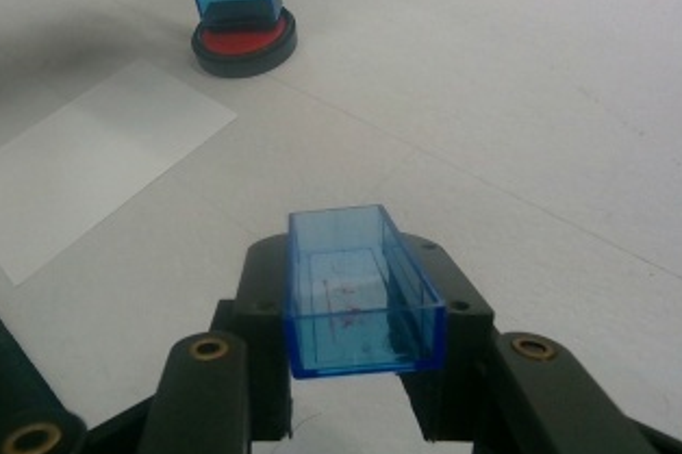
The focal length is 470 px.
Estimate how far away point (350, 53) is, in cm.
29.6
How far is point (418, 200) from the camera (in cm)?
22.4
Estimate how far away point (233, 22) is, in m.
0.297
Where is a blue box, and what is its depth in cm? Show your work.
Location: (365, 311)
Edges: (287, 295), (430, 285)
Span in the image = sqrt((430 - 287)**2 + (295 - 285)**2) = 143 px
True span ~ 2.5 cm
Depth = focal length * true span / span in the image = 470 * 2.5 / 143 = 8.2 cm
